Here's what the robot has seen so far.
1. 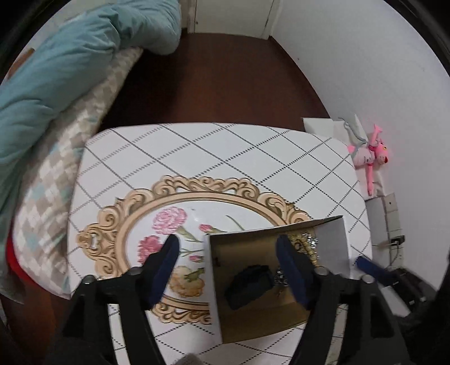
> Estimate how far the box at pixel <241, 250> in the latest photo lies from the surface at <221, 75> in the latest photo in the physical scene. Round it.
118cm
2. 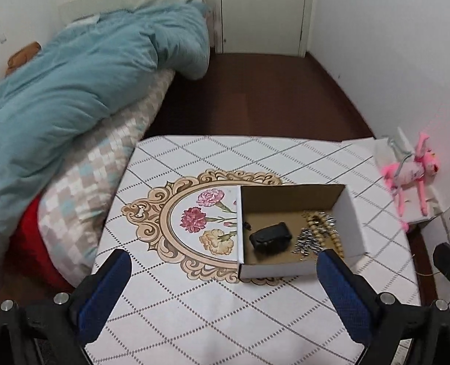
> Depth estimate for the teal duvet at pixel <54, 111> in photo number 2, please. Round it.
34cm
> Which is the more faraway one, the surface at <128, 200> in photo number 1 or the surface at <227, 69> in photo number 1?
The surface at <227, 69> in photo number 1
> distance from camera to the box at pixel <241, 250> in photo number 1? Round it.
22cm
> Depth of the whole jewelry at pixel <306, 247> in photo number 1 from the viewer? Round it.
23cm
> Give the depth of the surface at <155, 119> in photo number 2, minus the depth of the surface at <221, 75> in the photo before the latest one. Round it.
30cm
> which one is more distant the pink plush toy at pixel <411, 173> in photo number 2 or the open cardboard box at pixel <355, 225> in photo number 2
The pink plush toy
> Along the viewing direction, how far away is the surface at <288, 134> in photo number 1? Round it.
31cm
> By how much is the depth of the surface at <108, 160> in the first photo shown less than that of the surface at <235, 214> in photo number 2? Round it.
14cm
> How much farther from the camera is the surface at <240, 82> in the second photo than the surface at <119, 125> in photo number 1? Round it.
81cm
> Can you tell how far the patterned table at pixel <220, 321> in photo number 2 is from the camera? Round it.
27cm
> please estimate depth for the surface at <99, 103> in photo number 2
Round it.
43cm
